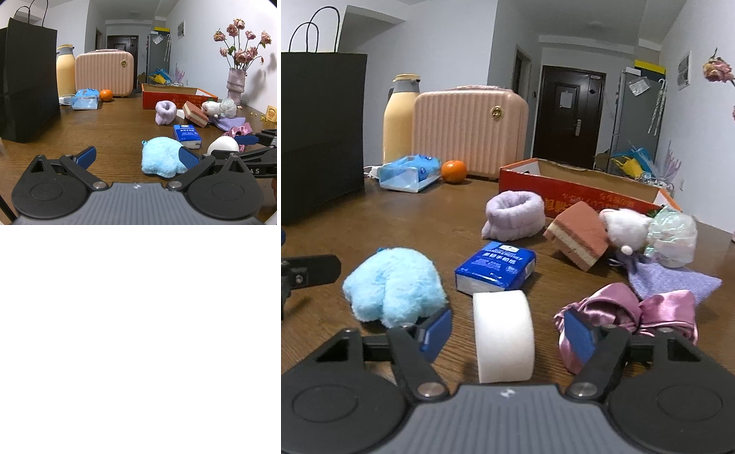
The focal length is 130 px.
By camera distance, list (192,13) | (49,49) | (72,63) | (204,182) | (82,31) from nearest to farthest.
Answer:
1. (204,182)
2. (49,49)
3. (72,63)
4. (192,13)
5. (82,31)

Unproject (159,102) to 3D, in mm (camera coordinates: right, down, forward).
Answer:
(69, -41, 402)

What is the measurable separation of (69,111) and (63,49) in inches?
15.49

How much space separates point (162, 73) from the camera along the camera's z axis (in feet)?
8.77

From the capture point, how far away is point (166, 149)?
207 mm

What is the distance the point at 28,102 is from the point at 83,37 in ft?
9.10

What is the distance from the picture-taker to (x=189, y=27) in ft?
5.44

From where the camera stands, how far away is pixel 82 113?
441 mm

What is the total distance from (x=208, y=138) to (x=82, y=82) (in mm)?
606

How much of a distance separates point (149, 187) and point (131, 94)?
69.4cm

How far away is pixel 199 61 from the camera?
1519 mm

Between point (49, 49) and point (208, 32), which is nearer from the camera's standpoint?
point (49, 49)

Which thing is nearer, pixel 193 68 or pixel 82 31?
pixel 193 68

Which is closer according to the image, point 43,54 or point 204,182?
point 204,182

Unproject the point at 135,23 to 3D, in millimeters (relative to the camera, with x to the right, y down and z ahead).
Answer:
(-92, -3333, 3869)

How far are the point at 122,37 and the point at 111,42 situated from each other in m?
0.44

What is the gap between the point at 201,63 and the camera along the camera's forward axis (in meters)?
1.49

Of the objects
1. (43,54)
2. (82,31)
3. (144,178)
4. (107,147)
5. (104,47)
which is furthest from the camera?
(104,47)

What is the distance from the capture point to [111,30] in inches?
159.11

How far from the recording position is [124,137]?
0.31 m

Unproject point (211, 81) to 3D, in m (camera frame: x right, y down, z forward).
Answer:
(0.853, -0.395, 1.296)

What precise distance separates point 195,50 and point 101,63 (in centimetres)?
161.9

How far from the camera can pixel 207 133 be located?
0.33 metres
